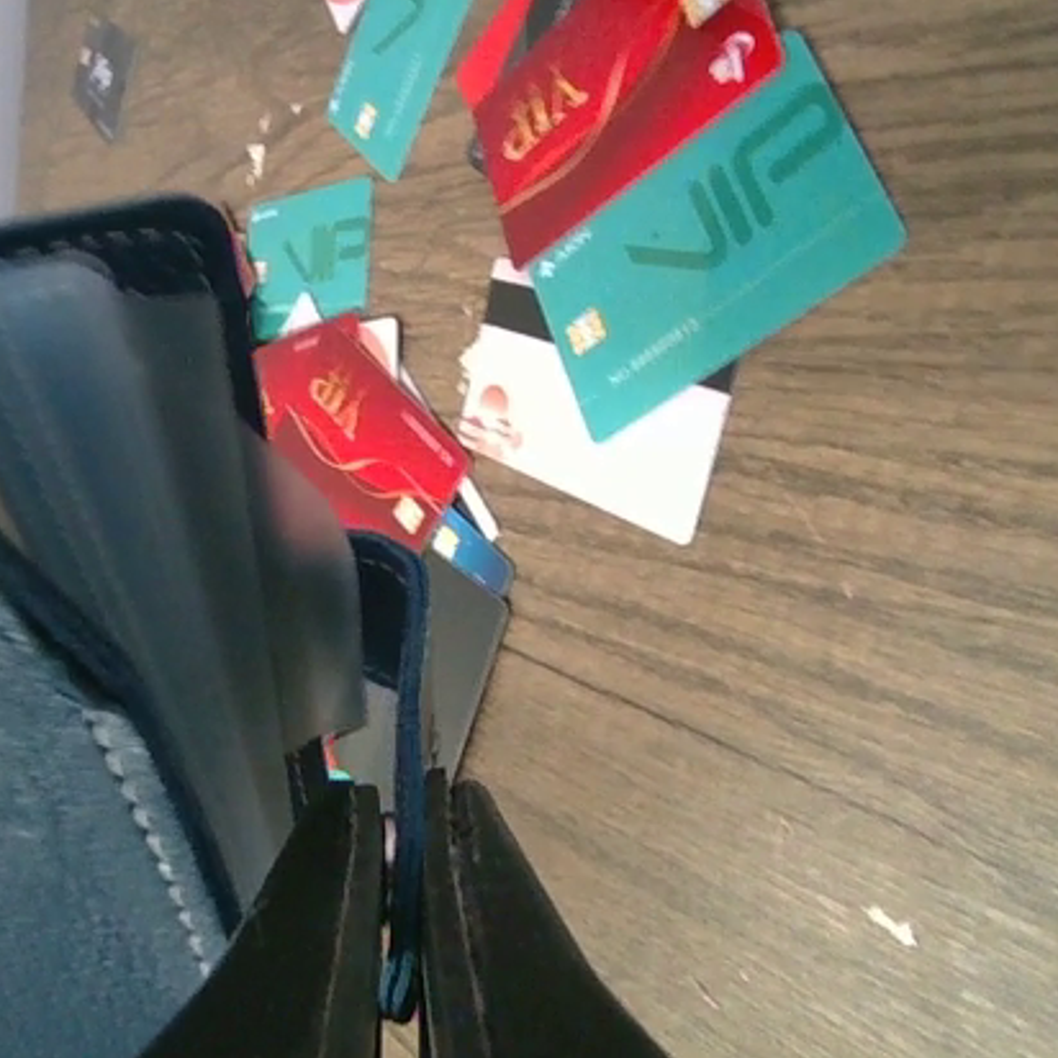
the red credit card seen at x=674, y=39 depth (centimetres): 22.7
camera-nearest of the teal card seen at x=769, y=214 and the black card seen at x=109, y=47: teal card
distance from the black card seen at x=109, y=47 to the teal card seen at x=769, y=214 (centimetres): 43.8
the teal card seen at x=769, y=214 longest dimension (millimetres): 84
